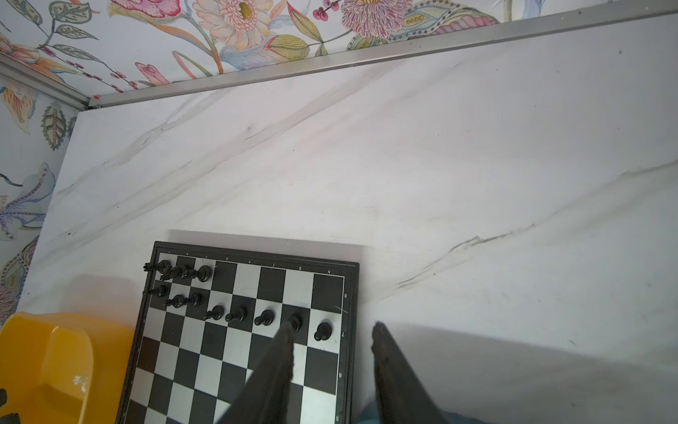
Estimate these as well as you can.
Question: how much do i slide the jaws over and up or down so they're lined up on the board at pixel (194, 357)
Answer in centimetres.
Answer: Left by 16.7 centimeters, down by 20.9 centimeters

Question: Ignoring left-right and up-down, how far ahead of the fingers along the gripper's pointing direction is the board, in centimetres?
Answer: 12.3 centimeters

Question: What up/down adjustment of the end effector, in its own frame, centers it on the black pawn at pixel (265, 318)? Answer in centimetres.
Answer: Down by 14.2 centimeters

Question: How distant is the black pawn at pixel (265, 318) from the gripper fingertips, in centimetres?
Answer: 19.9 centimeters

